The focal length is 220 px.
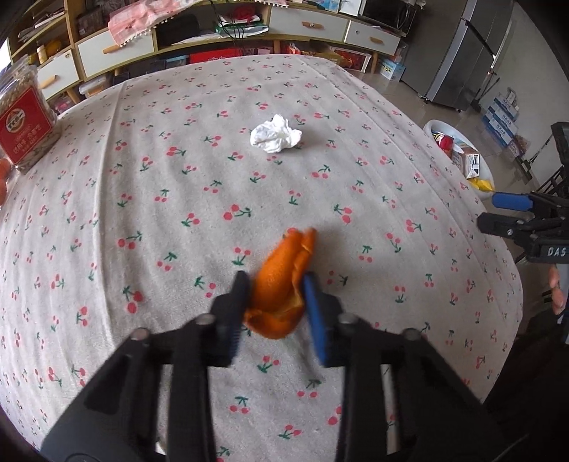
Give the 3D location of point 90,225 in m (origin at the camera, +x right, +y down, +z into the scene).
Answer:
(-0.140, 0.002, 0.122)

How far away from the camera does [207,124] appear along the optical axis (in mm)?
192

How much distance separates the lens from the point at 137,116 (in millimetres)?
192

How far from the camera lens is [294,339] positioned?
11.2 cm

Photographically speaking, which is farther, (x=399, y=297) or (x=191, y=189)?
(x=191, y=189)

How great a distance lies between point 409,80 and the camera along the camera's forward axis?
1.178 m

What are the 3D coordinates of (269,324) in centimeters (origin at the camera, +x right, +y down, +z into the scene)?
(-0.3, 4.9, 9.8)

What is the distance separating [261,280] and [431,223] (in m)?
0.163

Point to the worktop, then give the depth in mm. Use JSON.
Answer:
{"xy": [142, 213], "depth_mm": 138}

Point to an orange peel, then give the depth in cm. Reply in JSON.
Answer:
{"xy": [281, 284], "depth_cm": 10.8}

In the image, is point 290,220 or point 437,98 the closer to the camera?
point 290,220

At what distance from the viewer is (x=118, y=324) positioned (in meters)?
0.096

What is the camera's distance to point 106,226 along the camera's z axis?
12.5cm

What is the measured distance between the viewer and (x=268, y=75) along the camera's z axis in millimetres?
258

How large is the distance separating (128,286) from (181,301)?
1.48 inches

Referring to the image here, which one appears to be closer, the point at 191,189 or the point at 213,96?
the point at 191,189

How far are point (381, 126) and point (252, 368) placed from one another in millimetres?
276

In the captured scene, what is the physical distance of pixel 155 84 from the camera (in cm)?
23.1

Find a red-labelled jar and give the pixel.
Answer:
(23, 121)

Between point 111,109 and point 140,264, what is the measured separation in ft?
0.735

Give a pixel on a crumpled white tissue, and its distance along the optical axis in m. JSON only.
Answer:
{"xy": [276, 136], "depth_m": 0.170}
